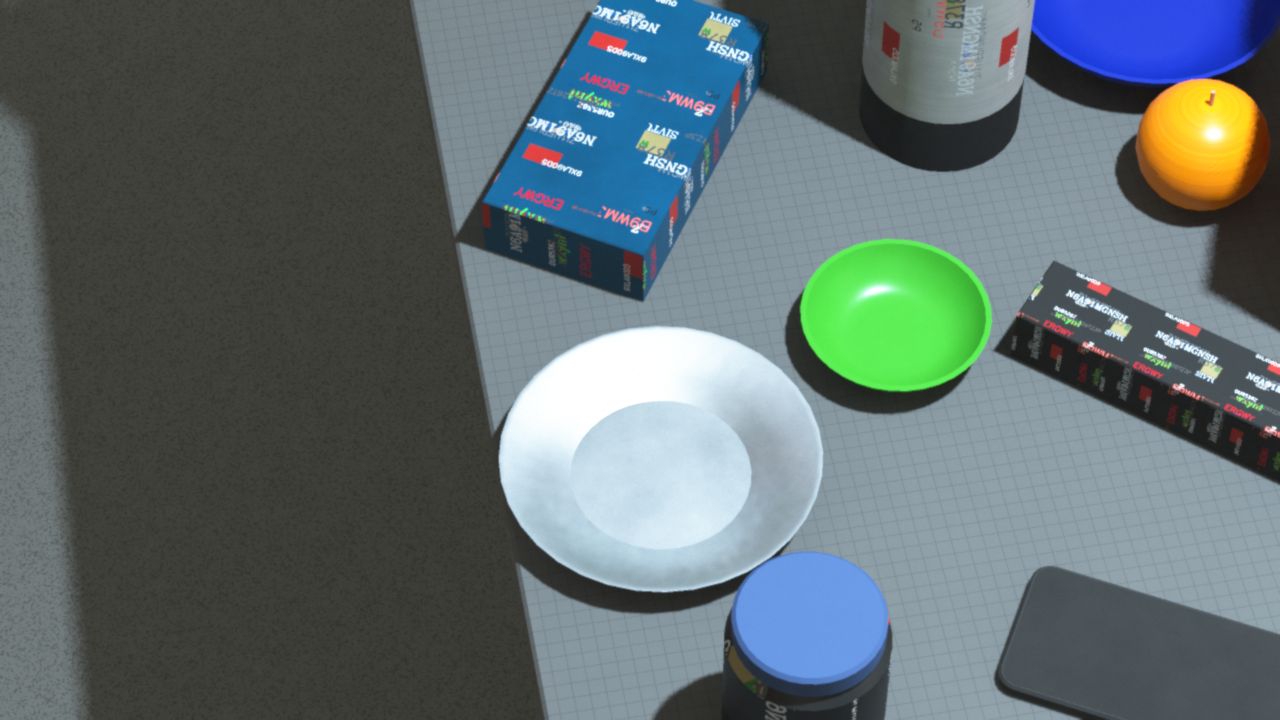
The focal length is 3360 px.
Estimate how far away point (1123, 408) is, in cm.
172.7
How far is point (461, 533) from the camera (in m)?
2.54
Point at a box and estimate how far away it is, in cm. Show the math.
Location: (626, 141)
Edge pixels: (546, 93), (708, 179)
Size in the image = √((708 - 546)² + (179 - 93)²) = 183 px
Actual size ≈ 9.9 cm
Depth = focal length × actual size / size in the image = 3360 × 9.9 / 183 = 181.8 cm
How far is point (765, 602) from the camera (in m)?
1.53
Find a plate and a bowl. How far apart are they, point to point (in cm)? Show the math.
Plate: at (660, 459), depth ≈ 170.5 cm
Bowl: at (896, 315), depth ≈ 176.0 cm
Gap in the image plane ≈ 14.4 cm
Depth gap = 176.0 - 170.5 = 5.5 cm
Total distance = √(gap in the image plane² + depth gap²) = √(14.4² + 5.5²) = 15.4 cm
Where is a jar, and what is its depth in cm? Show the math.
Location: (807, 643)
Edge pixels: (724, 635), (892, 635)
Size in the image = 892 - 724 = 168 px
Actual size ≈ 7.6 cm
Depth = focal length × actual size / size in the image = 3360 × 7.6 / 168 = 152.0 cm
